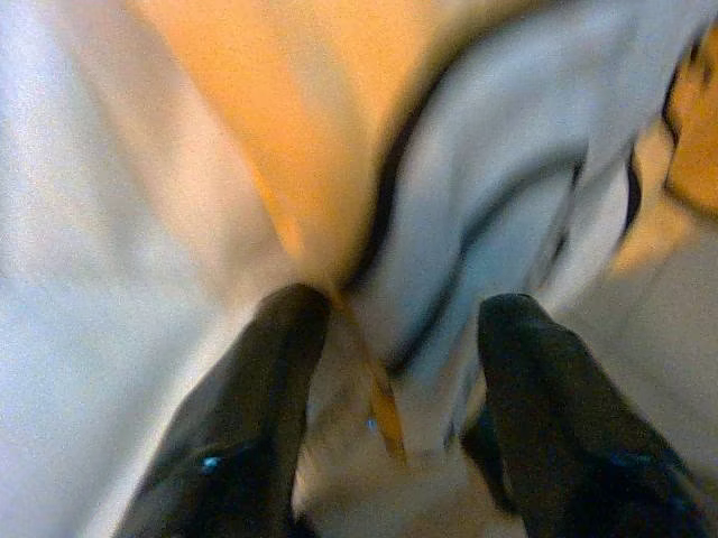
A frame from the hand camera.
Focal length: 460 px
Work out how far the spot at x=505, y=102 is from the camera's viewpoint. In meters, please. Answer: About 0.091 m.
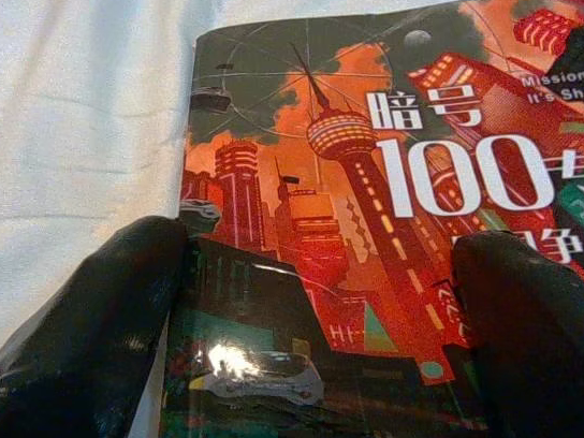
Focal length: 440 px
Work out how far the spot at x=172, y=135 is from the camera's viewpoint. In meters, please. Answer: About 0.128 m.
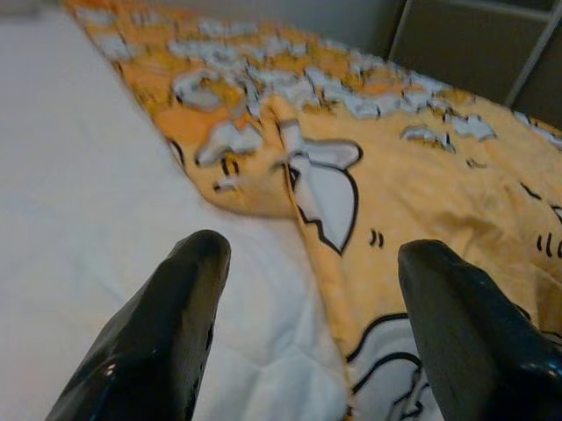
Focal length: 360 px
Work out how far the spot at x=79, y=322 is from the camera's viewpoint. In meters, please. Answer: About 0.265 m.
